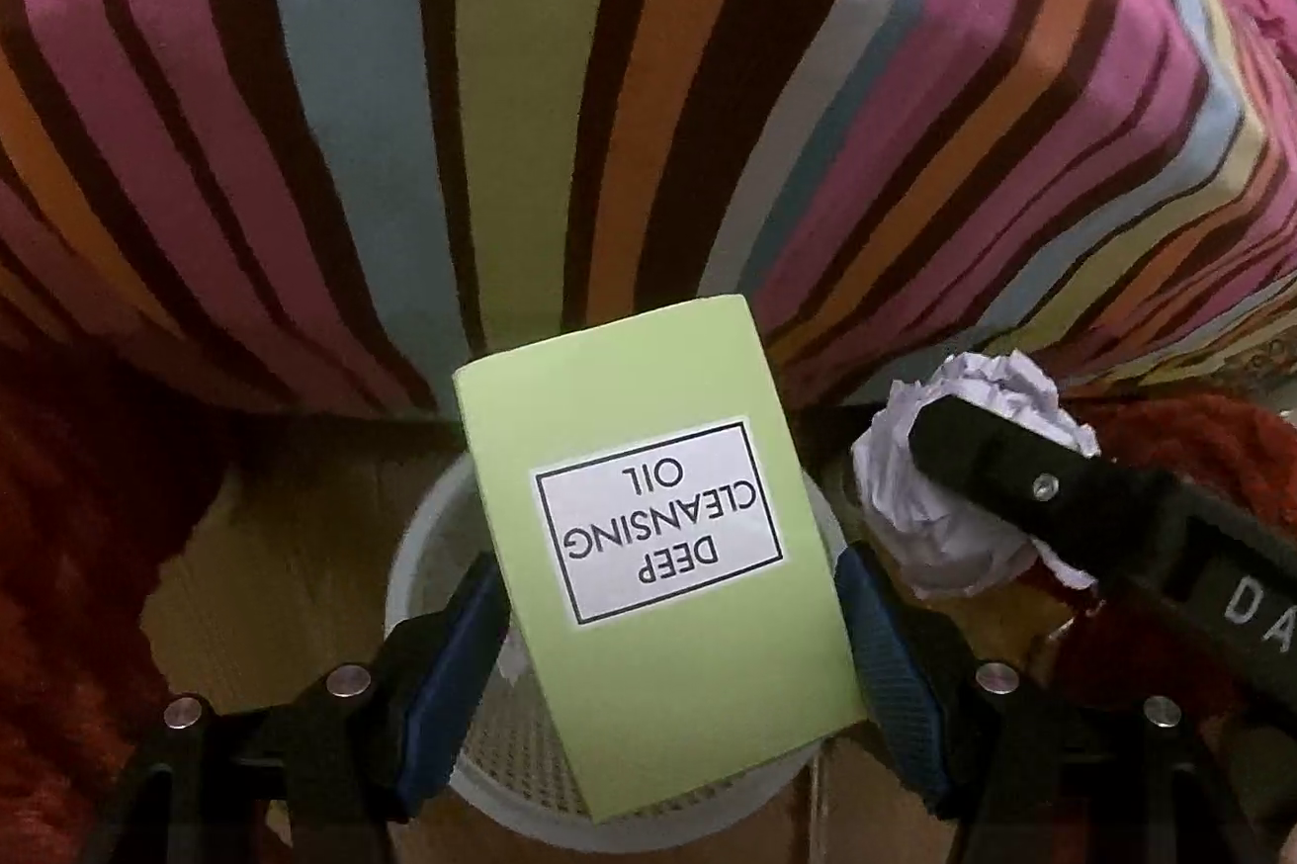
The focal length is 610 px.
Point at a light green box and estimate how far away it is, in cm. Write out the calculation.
Position in the image: (636, 462)
Edges: (511, 598), (810, 510)
Span in pixels = sqrt((810 - 511)**2 + (598 - 510)**2) = 312 px
True span ~ 5.0 cm
Distance = focal length * true span / span in pixels = 610 * 5.0 / 312 = 9.8 cm
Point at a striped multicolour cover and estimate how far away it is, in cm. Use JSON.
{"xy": [312, 91], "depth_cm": 10.5}
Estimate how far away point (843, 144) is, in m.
0.151
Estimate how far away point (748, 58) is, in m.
0.121
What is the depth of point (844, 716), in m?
0.091
